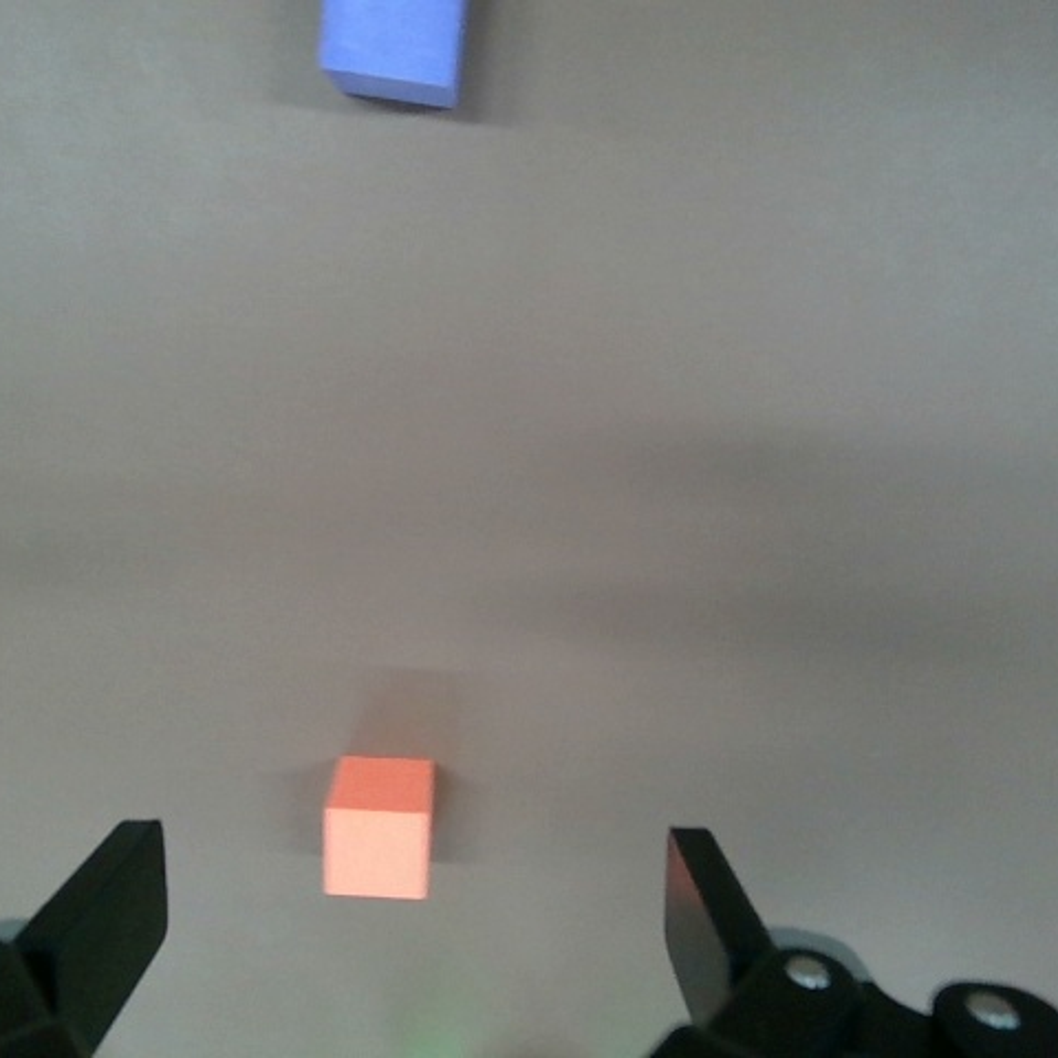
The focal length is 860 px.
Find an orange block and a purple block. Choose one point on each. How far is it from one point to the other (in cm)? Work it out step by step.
Orange block: at (380, 827), depth ≈ 51.0 cm
Purple block: at (397, 51), depth ≈ 37.9 cm
Difference in the image plane ≈ 39.3 cm
Depth difference = 51.0 − 37.9 = 13.1 cm
Distance = √(difference in the image plane² + depth difference²) = √(39.3² + 13.1²) = 41.4 cm
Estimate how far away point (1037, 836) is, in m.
0.581
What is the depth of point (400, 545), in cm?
51.5
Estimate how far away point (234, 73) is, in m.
0.435
